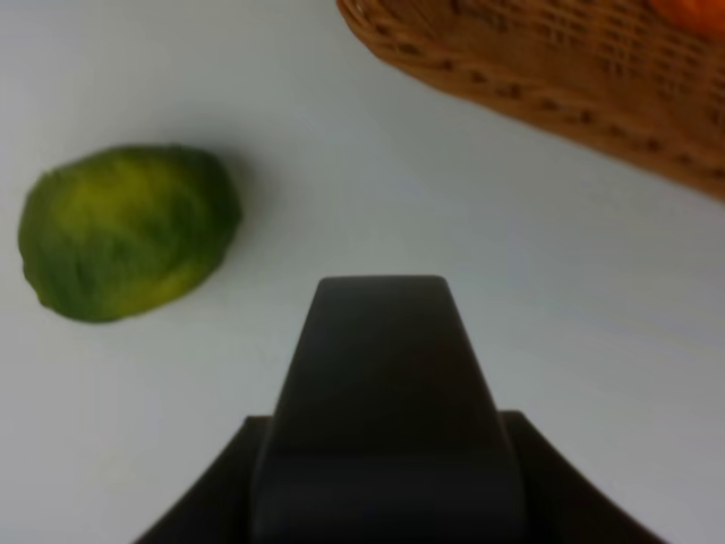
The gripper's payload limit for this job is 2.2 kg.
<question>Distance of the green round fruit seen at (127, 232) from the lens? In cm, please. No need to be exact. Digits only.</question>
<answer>24</answer>
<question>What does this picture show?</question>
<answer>It shows a pale surface with a rounded green item and part of a woven basket on it, with a dark gripper reaching in from the bottom edge.</answer>
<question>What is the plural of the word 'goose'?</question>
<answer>The plural of 'goose' is 'geese'.</answer>
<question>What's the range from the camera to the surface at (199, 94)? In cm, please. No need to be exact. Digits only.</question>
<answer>28</answer>
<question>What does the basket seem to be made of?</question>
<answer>It seems to be made of woven wicker.</answer>
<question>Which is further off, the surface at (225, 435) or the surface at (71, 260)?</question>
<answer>surface at (225, 435)</answer>
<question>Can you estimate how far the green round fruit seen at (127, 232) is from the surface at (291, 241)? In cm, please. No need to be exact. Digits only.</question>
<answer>8</answer>
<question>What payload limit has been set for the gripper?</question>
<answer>2.2 kg</answer>
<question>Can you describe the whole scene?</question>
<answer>A rounded green item with yellowish patches rests on a plain, pale surface at the left. At the top right is part of a brown woven basket with something orange inside it. A dark gripper fills the bottom middle of the view, and the image is slightly blurry.</answer>
